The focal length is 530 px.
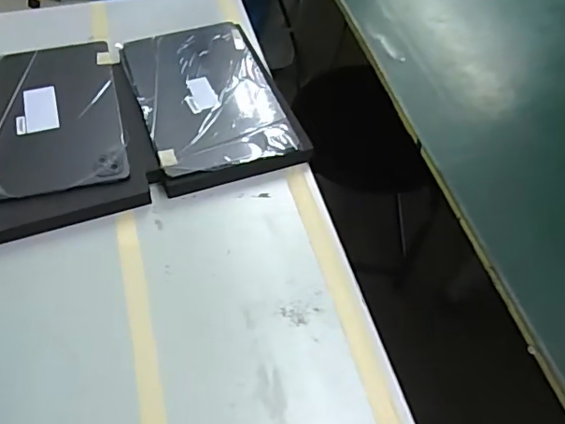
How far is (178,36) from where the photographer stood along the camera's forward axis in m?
0.71

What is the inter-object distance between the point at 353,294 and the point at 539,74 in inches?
12.48

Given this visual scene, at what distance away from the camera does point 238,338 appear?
20.51 inches

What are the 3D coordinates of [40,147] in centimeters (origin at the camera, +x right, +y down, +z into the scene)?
(-28.6, -7.7, 58.3)

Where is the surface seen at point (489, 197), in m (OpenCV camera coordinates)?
(0.180, -0.014, 0.506)

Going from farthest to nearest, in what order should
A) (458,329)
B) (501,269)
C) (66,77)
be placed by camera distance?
(458,329), (66,77), (501,269)

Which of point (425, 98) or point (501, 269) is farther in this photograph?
point (425, 98)

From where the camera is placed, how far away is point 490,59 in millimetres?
638

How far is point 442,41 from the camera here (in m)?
0.65

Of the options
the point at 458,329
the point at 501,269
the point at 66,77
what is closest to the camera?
the point at 501,269

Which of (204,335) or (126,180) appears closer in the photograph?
(204,335)

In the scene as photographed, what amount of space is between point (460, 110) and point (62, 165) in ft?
1.43

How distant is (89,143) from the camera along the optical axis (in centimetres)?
59.2

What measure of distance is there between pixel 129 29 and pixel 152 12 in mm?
49

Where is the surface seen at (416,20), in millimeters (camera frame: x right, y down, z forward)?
(161, -237, 679)

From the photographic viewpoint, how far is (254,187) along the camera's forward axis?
0.64 meters

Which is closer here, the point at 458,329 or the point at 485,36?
the point at 485,36

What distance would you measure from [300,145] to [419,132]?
0.470 feet

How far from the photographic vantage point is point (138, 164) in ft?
1.94

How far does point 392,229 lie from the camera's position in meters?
1.28

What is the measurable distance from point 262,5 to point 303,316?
2.747ft

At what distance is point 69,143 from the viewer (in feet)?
1.94

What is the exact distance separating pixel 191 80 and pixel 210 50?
0.06 meters
